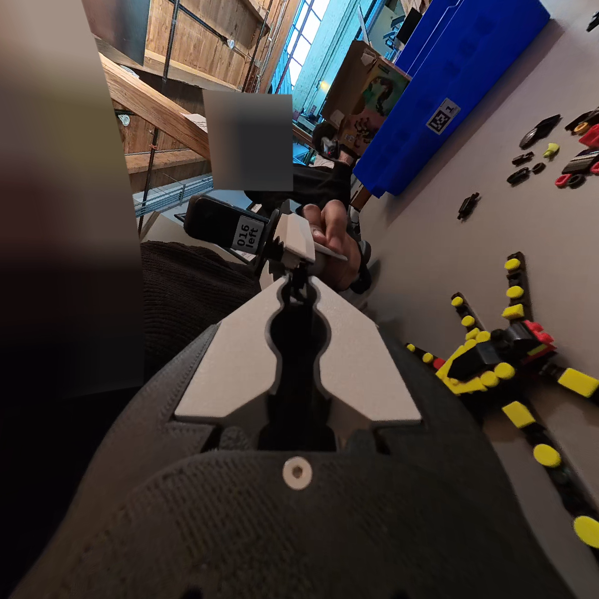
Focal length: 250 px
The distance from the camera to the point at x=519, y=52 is 332 millimetres.
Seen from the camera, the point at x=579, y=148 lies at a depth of 175 millimetres.
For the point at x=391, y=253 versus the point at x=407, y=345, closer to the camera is the point at x=407, y=345.
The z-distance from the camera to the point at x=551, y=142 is 202 millimetres.
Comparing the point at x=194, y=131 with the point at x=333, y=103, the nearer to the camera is the point at x=333, y=103.
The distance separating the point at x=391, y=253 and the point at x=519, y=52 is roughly 303 millimetres.
